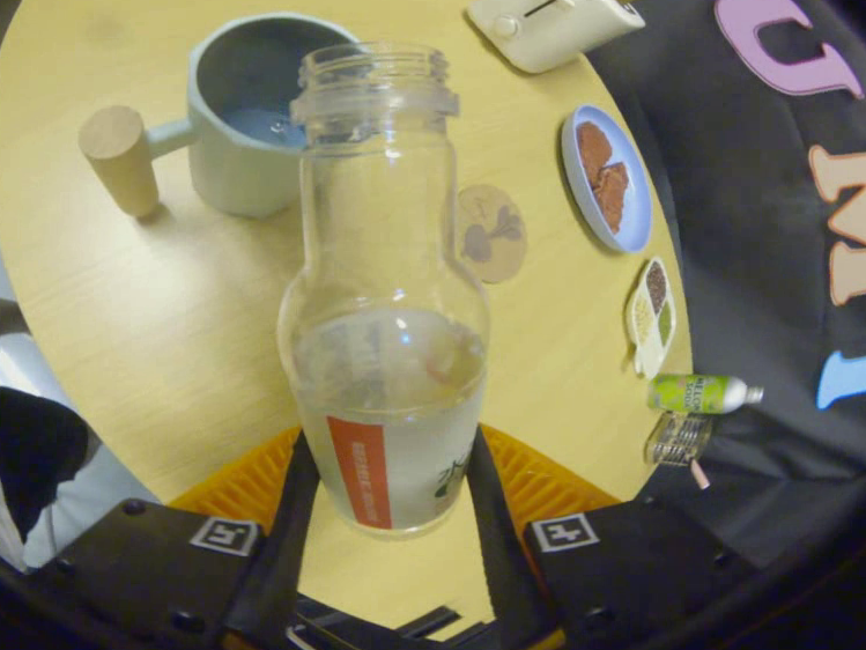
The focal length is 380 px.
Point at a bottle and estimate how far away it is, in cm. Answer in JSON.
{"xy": [382, 323], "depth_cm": 8.6}
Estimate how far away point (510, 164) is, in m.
0.328
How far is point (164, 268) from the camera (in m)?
0.190
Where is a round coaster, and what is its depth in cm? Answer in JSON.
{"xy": [489, 221], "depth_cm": 30.2}
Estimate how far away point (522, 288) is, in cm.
31.5
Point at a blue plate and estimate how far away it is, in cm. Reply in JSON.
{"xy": [628, 242], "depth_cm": 38.8}
